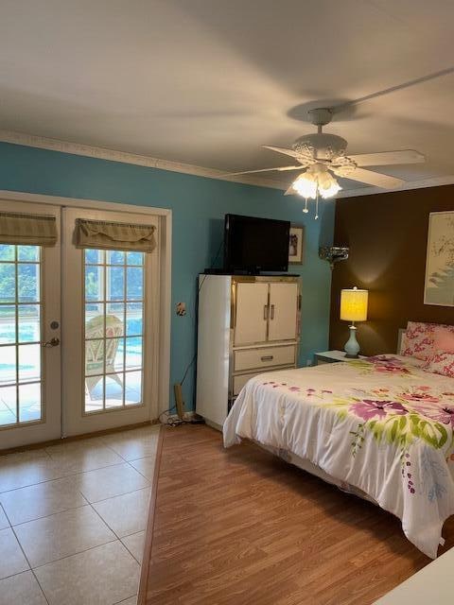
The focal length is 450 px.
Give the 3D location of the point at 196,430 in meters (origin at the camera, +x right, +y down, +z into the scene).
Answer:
(-0.28, 1.18, 4.20)

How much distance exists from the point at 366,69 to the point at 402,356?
301cm

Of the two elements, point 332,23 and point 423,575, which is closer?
point 423,575

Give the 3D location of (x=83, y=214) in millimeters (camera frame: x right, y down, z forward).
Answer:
(-1189, -734, 3770)

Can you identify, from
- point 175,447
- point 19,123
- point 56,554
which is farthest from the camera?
point 175,447

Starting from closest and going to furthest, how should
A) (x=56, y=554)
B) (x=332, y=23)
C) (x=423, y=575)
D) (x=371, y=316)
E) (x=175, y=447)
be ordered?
(x=423, y=575) → (x=332, y=23) → (x=56, y=554) → (x=175, y=447) → (x=371, y=316)

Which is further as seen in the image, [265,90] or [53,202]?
[53,202]

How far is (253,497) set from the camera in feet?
9.80

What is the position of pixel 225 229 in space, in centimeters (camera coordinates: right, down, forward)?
(-1, -68, 420)

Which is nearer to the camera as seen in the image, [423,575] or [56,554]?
[423,575]

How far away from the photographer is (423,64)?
79.4 inches

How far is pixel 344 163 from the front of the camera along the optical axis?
255 cm

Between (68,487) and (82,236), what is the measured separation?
1.91 meters

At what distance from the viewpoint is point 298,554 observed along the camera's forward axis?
94.3 inches

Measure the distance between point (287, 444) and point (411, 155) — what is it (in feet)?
6.49

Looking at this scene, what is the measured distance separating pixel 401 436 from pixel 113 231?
2730 millimetres

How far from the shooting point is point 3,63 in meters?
2.15

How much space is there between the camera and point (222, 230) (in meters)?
4.52

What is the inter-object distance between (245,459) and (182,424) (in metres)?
0.93

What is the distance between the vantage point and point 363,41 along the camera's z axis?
6.05 ft

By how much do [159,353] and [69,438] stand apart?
106 centimetres

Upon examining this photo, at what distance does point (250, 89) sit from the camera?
7.76ft

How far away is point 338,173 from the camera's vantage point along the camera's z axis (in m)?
2.67
